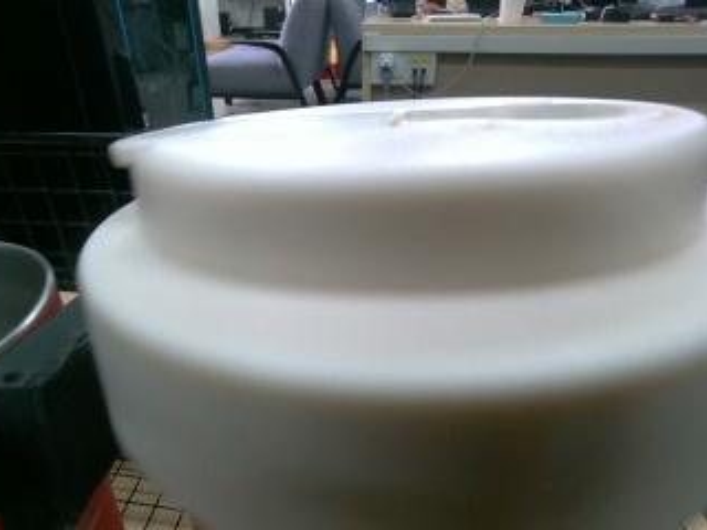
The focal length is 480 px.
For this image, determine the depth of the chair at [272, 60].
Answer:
292.2cm
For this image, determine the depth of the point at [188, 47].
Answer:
159.8cm
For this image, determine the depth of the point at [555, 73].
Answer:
127.9cm
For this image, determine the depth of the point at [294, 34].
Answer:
300.1cm
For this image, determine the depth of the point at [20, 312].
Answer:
13.4cm
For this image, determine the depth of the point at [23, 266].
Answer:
12.7cm
